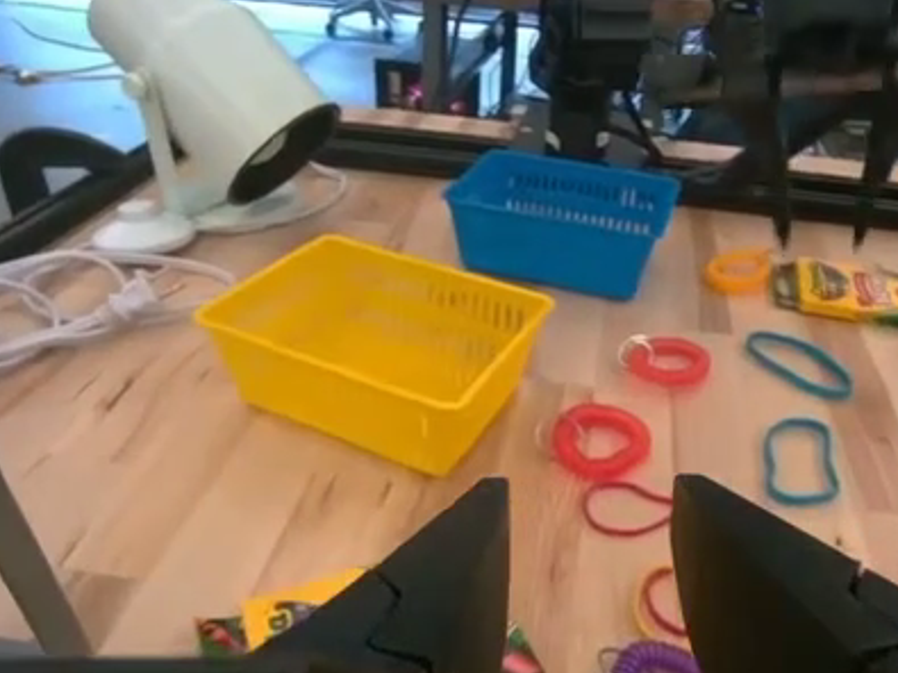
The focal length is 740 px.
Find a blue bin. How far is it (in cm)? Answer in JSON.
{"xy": [560, 221], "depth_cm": 49.1}
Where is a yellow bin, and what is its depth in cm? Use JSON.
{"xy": [373, 339], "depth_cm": 44.9}
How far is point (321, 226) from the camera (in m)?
0.584
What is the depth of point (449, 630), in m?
0.062
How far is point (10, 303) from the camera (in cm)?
45.3
